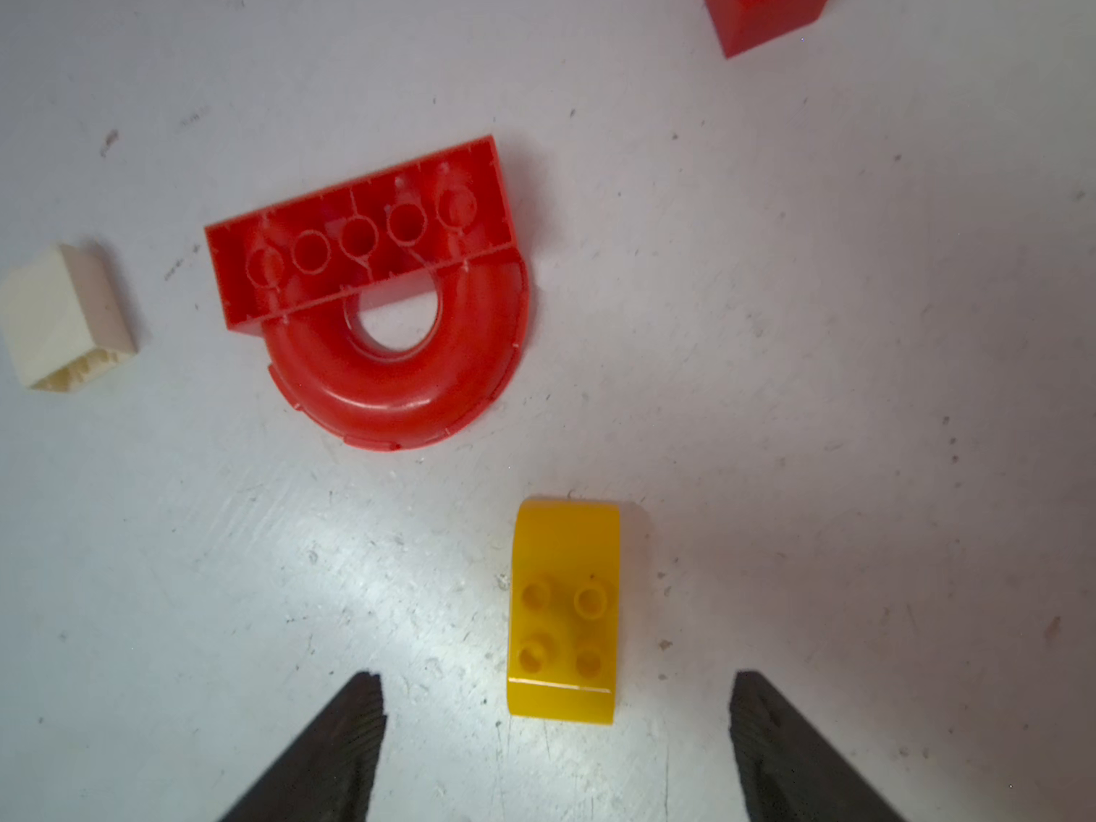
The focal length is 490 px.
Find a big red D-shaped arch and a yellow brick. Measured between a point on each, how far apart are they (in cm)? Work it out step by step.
Big red D-shaped arch: pixel (371, 291), depth ~ 15.5 cm
Yellow brick: pixel (563, 614), depth ~ 14.3 cm
Offset across the image ~ 11.0 cm
Depth offset = 15.5 - 14.3 = 1.2 cm
Straight-line distance = sqrt(offset across the image**2 + depth offset**2) = sqrt(11.0**2 + 1.2**2) = 11.1 cm
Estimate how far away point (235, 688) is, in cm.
17.3
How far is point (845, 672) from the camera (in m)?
0.152
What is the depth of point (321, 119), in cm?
18.2
